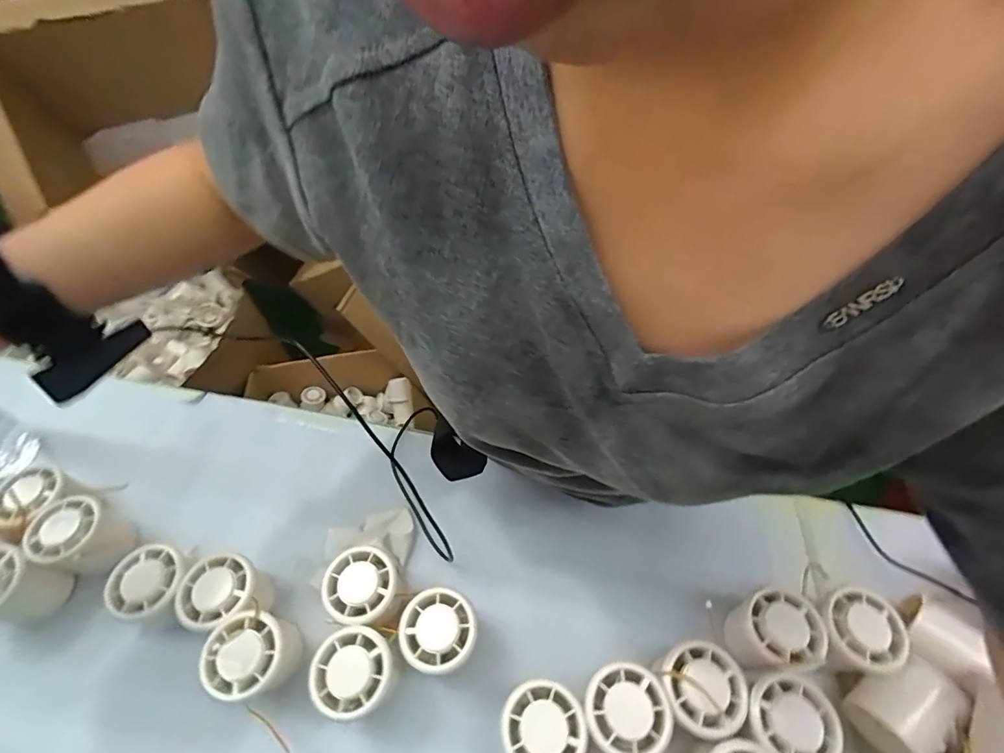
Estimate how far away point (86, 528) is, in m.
0.381
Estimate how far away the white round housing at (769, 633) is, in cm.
36.3
